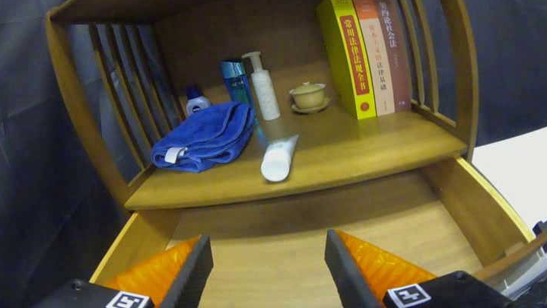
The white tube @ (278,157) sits 35.7 cm from the camera.
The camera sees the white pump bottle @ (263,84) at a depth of 57.9 cm.
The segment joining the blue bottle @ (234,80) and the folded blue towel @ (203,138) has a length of 20.5 cm.
